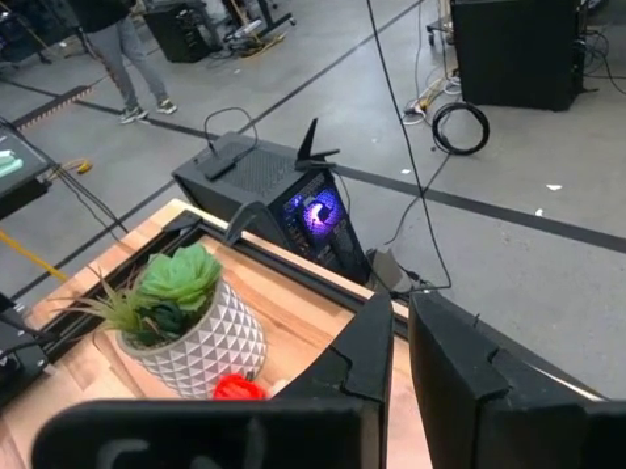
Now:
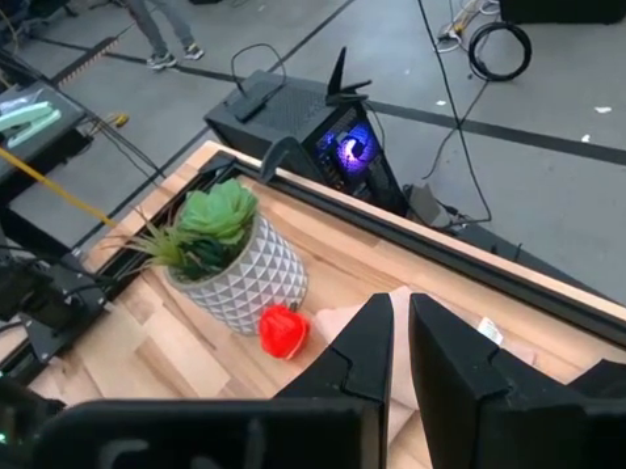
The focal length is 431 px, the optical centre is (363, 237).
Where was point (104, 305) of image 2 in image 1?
[44, 368]
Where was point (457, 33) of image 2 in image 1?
[422, 108]
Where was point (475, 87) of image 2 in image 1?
[438, 158]
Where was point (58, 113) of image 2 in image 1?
[20, 162]
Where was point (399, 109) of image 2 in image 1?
[366, 175]
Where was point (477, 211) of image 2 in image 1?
[437, 278]
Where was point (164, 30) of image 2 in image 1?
[138, 85]
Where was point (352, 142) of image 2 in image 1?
[318, 206]
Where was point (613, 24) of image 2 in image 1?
[561, 111]
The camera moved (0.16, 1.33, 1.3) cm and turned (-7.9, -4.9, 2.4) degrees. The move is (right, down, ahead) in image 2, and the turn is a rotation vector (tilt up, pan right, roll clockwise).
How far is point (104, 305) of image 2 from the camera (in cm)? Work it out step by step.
Match in image 1: (44, 368)
Lens distortion: small
With the camera's turn undone = (44, 368) rotated by (7.9, 4.9, -2.4) degrees = (111, 311)
Disparity in x = 111 − 104 = 7 px, too small to triangulate
Depth by eye ≈ 68.5 cm
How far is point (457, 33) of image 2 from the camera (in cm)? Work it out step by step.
Match in image 1: (422, 108)
Lens distortion: small
With the camera's turn undone = (422, 108) rotated by (7.9, 4.9, -2.4) degrees = (457, 34)
Disparity in y = 34 − 33 = 1 px, too small to triangulate
Depth by eye ≈ 247.9 cm
